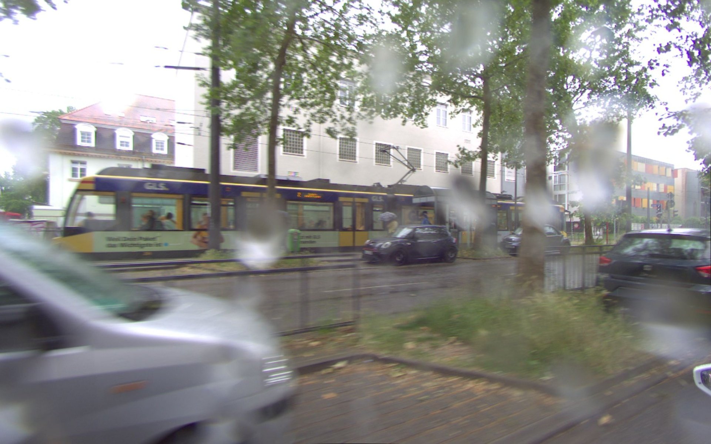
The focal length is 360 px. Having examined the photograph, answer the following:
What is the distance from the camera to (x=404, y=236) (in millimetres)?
13137

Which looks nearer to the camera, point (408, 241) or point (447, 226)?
point (408, 241)

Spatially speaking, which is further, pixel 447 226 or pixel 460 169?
pixel 460 169

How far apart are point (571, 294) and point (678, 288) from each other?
1.43 m

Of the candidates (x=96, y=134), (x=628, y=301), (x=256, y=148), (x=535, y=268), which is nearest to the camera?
(x=535, y=268)

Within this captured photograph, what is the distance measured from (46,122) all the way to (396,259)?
8499 cm

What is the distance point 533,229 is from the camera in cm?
487

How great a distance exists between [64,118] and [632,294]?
5245 centimetres

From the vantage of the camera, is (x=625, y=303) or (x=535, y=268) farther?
(x=625, y=303)

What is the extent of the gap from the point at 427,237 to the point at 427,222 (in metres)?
3.46

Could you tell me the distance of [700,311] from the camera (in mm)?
5001

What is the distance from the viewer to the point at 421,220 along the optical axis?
1683 cm

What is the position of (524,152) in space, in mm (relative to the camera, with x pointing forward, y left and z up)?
(5001, -2282, 954)

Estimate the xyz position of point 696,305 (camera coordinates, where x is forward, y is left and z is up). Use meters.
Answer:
(4.90, -4.54, -1.04)

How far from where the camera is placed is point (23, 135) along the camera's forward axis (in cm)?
6656

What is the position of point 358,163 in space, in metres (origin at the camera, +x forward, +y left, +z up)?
(25.97, -0.04, 4.19)

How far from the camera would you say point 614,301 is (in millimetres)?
5493

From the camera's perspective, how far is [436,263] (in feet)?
41.8

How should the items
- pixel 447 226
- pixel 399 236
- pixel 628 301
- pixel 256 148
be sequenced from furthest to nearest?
pixel 256 148
pixel 447 226
pixel 399 236
pixel 628 301

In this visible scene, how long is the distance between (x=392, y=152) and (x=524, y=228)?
2329 cm

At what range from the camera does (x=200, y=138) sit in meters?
20.4

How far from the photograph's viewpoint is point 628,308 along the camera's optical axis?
5735 mm

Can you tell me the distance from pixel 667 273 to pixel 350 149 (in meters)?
21.8
